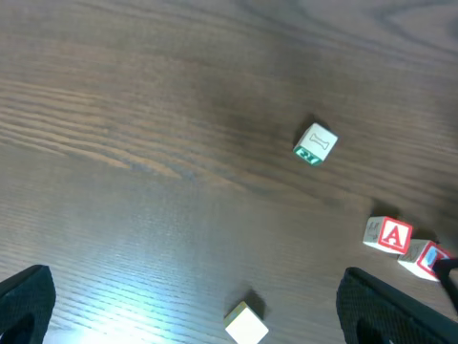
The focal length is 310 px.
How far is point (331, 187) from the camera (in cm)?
34.6
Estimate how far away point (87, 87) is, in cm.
37.3
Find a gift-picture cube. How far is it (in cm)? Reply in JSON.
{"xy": [386, 237], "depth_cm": 30.6}
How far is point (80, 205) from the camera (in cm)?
34.8
